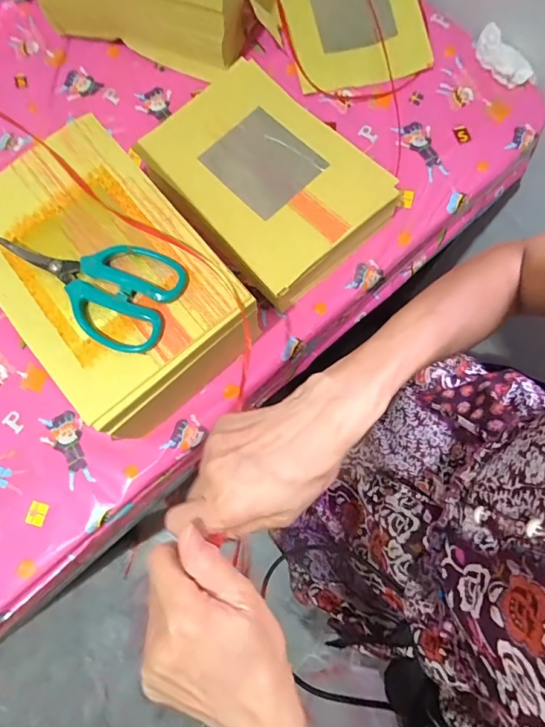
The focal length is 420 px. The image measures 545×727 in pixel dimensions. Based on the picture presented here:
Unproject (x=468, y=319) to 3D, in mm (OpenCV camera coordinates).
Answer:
(149, -33, 319)

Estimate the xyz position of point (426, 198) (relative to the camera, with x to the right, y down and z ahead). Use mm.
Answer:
(171, -183, 464)

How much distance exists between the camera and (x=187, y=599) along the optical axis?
0.234 m

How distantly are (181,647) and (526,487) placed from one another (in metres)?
0.237

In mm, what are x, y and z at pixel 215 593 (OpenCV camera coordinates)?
(-33, 134, 245)

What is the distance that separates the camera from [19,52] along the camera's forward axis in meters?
0.536

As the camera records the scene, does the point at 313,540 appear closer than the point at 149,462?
No

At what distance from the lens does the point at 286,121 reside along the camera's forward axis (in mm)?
443

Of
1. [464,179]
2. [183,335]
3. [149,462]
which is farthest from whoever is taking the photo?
[464,179]

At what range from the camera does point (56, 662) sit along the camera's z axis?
3.499 feet

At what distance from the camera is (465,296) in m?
0.322

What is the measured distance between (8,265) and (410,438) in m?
0.420

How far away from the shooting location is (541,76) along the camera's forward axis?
1.568 ft

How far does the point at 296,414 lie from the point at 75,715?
125.7cm

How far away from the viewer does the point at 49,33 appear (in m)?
0.541

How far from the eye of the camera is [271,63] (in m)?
0.524

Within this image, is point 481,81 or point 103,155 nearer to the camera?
point 103,155

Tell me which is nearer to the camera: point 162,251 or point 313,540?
point 162,251

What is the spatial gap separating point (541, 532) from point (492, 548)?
0.044 meters

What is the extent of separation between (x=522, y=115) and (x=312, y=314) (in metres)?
0.345

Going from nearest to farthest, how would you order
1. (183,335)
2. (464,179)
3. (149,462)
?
(183,335)
(149,462)
(464,179)

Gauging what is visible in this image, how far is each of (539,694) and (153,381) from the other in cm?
29.9

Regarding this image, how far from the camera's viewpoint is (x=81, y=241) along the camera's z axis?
0.353 metres
